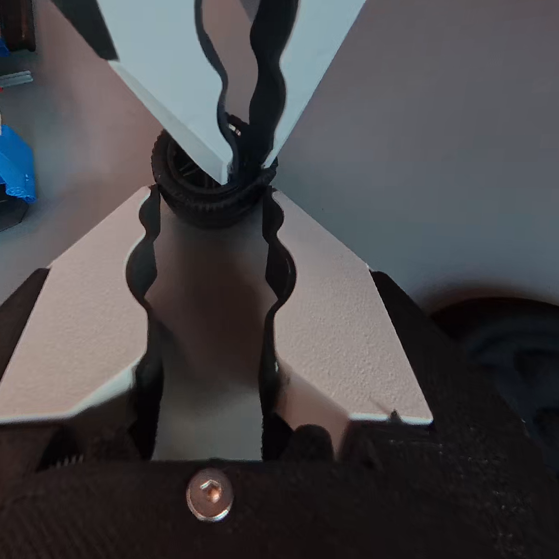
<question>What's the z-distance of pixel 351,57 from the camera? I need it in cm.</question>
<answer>17.2 cm</answer>
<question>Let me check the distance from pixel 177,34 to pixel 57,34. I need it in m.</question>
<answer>0.139 m</answer>
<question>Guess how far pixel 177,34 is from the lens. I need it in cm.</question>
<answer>7.4 cm</answer>
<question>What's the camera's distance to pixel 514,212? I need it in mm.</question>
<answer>165 mm</answer>
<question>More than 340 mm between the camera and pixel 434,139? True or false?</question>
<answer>false</answer>
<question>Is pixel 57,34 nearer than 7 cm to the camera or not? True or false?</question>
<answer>false</answer>
